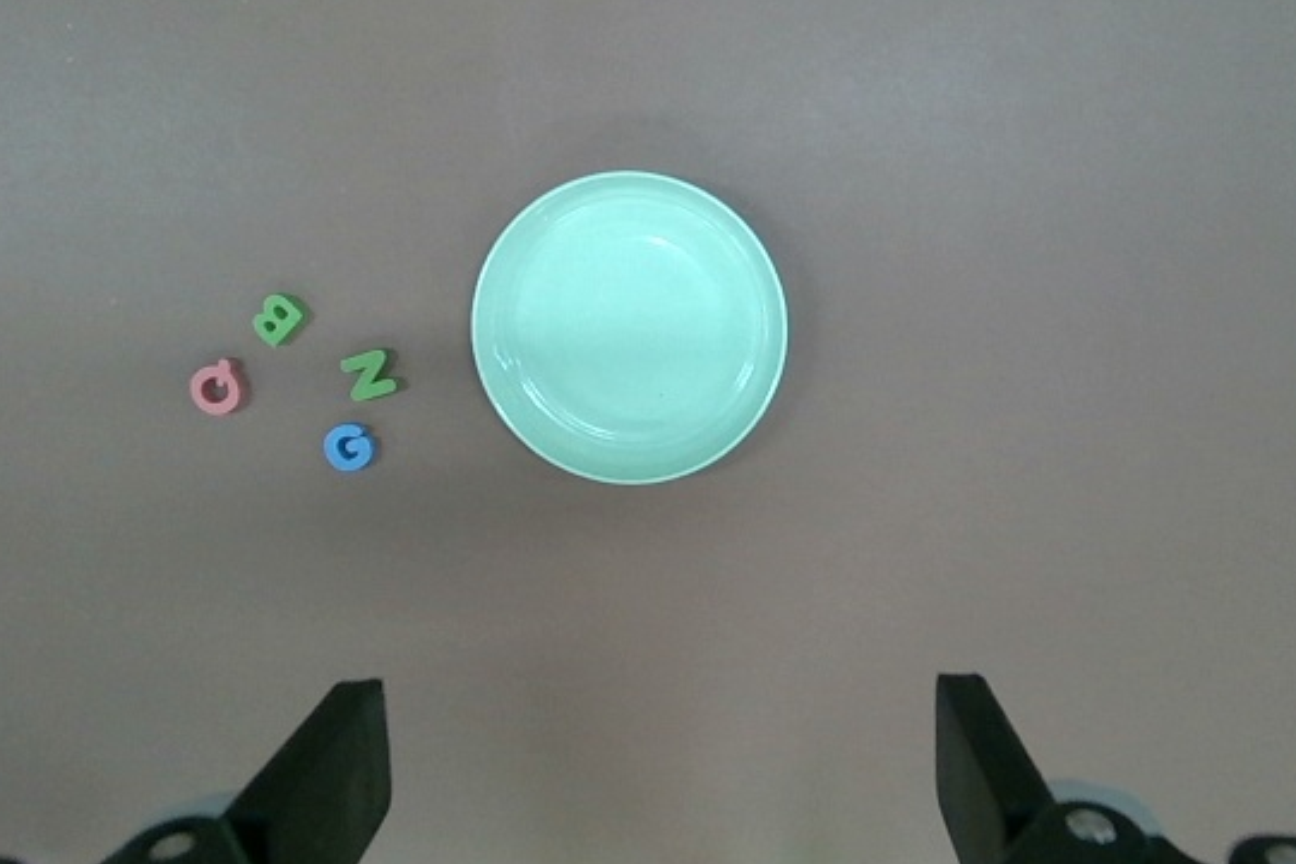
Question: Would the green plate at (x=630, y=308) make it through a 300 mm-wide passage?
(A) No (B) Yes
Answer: B

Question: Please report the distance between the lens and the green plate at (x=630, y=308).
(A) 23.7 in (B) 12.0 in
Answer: A

